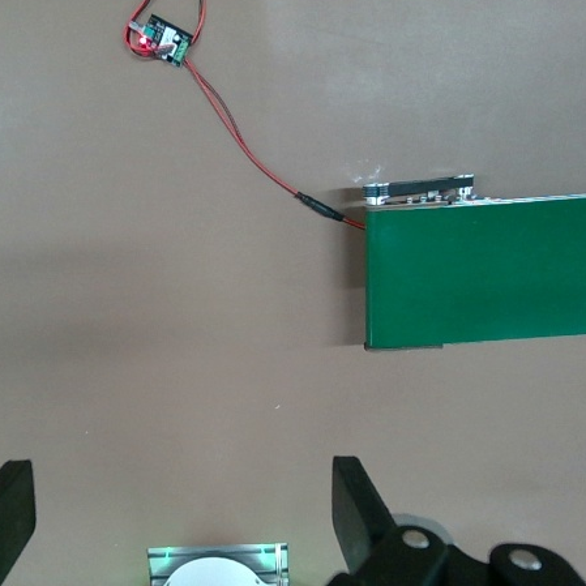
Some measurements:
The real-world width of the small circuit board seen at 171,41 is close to 34 millimetres.
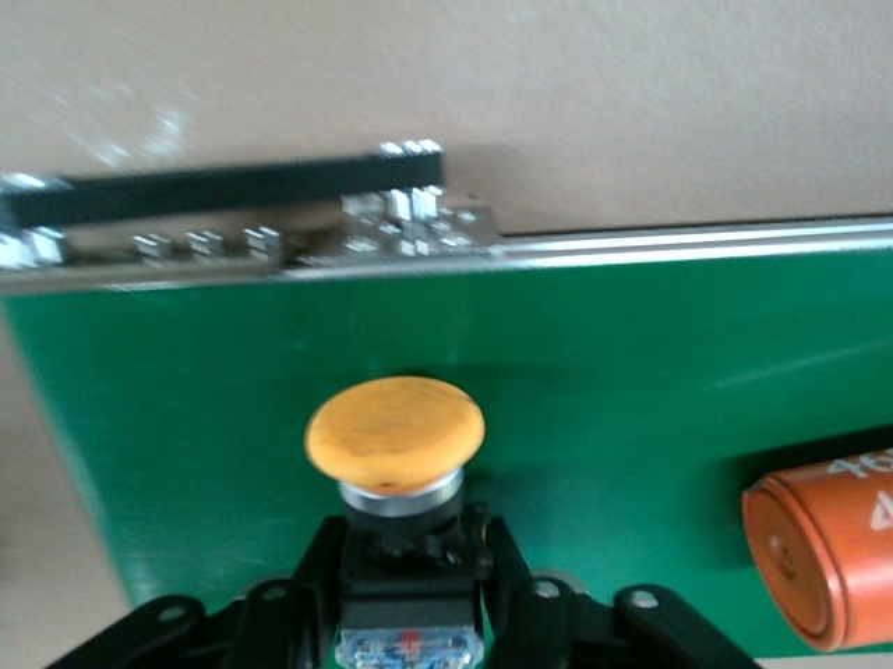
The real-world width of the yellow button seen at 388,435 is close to 40 millimetres.
